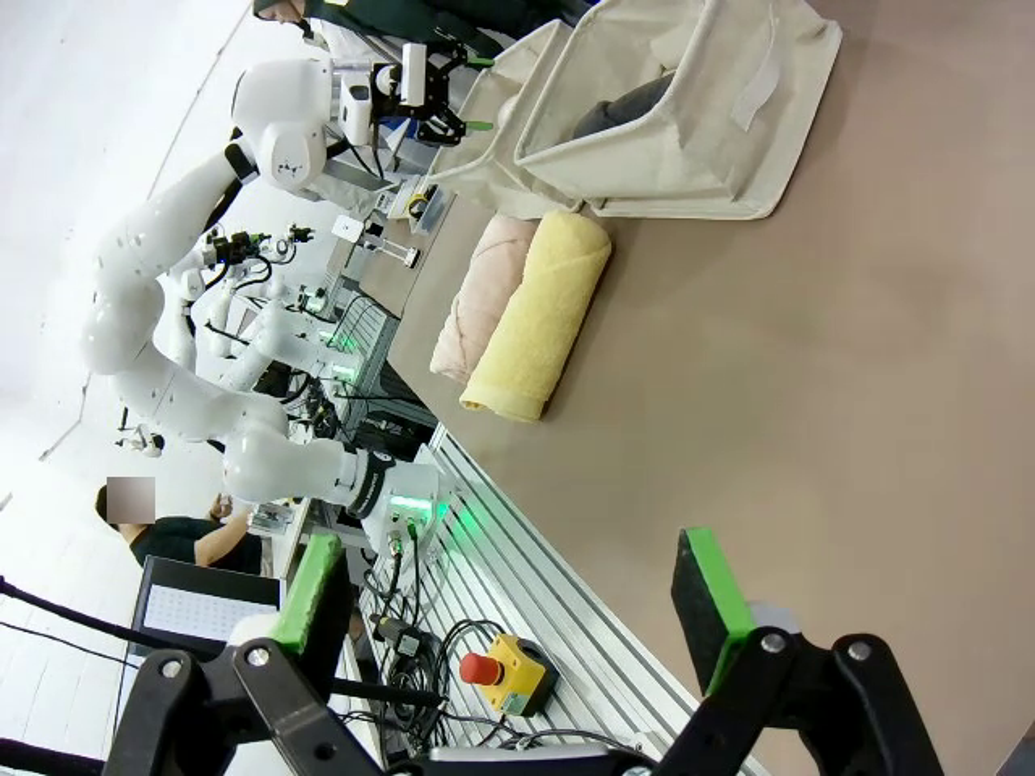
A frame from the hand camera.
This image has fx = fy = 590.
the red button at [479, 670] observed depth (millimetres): 630
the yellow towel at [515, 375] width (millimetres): 73
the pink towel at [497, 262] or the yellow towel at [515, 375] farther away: pink towel
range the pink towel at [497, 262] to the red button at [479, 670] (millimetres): 483
